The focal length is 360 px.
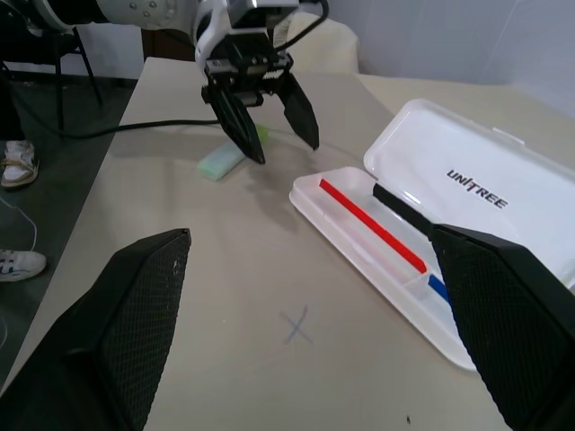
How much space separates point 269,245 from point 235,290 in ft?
0.158

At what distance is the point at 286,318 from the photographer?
220mm

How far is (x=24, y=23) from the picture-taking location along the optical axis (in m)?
0.288

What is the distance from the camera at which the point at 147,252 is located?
0.076 metres

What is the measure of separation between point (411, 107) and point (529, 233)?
148 mm

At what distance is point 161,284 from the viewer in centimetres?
7.9

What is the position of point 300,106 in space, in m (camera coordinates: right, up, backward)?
(0.015, 0.096, -0.304)

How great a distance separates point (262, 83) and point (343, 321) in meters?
0.209

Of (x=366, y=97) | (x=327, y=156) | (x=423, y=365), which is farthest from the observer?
(x=366, y=97)

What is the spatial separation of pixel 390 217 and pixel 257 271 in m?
0.130

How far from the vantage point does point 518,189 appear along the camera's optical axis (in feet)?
0.817

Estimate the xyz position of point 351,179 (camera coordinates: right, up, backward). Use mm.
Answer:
(65, 37, -338)

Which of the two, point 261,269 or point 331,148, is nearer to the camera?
point 261,269

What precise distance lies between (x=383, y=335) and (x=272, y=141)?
0.252 m

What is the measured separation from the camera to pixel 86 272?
22.9cm

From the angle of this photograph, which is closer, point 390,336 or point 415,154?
point 390,336

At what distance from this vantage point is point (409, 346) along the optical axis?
214mm

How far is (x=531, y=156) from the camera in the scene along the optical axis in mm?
252

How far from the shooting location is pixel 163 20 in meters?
0.297

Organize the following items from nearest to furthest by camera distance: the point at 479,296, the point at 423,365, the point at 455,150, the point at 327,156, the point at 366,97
the point at 479,296
the point at 423,365
the point at 455,150
the point at 327,156
the point at 366,97

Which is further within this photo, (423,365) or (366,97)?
(366,97)

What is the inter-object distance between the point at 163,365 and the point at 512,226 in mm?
250

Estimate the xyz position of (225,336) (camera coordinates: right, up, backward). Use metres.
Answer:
(-0.034, -0.069, -0.207)
